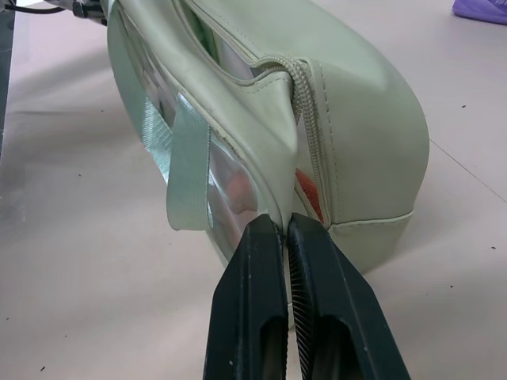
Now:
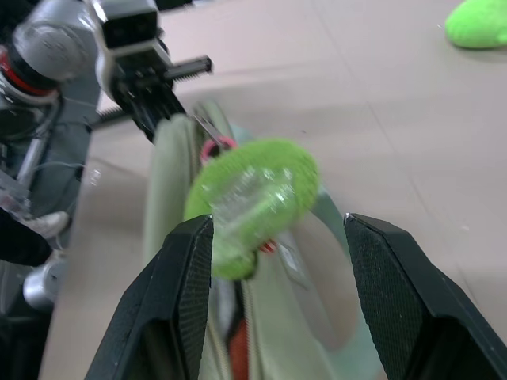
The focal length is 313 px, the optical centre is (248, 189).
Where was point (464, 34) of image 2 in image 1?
out of view
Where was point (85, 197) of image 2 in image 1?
[12, 148]
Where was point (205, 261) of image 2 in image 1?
on the gripper
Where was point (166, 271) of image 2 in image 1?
on the gripper
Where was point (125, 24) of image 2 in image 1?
out of view
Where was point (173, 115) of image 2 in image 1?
out of view
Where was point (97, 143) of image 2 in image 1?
[16, 102]
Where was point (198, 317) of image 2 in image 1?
on the gripper
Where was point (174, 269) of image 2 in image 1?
on the gripper
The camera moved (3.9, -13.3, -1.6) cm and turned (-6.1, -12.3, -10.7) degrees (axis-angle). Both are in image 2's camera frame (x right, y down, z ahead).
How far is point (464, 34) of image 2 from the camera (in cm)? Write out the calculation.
Match in image 1: out of view, so can't triangulate
Estimated depth ≈ 41.5 cm
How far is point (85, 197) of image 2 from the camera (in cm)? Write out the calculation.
Match in image 1: (12, 148)
Lens distortion: small
Without the rotation = (12, 148) rotated by (6.1, 12.3, 10.7) degrees = (112, 87)
Disparity in y = 87 - 197 = -110 px
Pixels from centre = 87 - 189 = -102 px
Depth = (focal length · move down - pixels from centre · move ahead) / disparity = (313 · (-13.3) - (-102) · (-1.6)) / (-110) = (-4162.9 - 163.2) / (-110) = -4326.1 / (-110) = 39.3 cm
